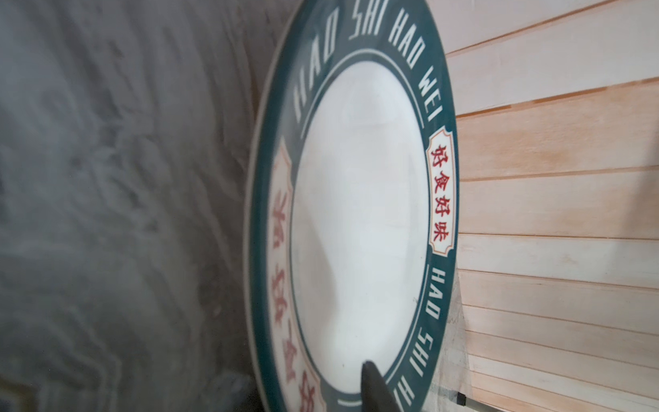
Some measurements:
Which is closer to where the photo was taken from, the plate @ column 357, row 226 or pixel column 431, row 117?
the plate @ column 357, row 226
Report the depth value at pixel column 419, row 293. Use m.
0.179 m
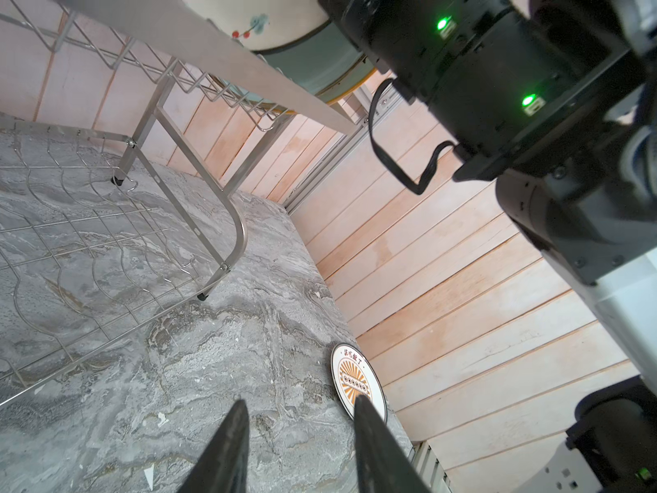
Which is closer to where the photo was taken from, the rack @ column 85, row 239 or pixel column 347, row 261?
the rack @ column 85, row 239
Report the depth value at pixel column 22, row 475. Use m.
0.190 m
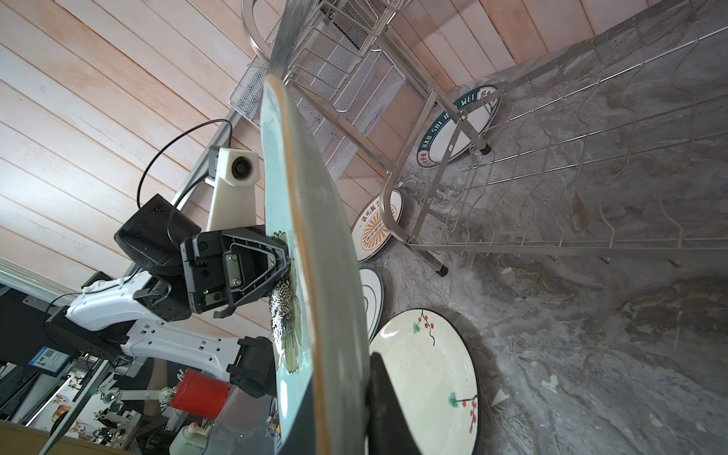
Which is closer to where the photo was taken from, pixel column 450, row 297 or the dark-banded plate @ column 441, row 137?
pixel column 450, row 297
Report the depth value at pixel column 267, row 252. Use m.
0.198 m
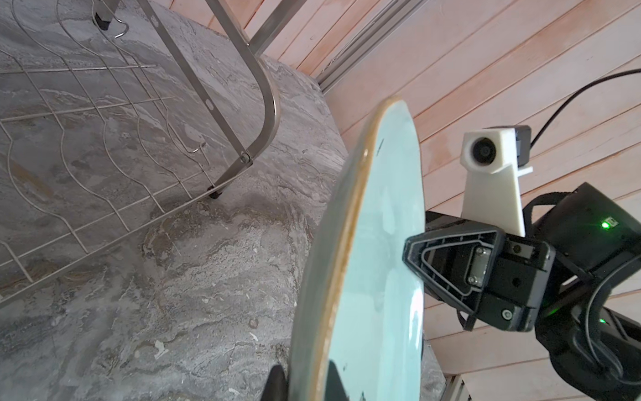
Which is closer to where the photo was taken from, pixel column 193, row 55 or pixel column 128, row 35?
pixel column 128, row 35
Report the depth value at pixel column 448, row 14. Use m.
0.634 m
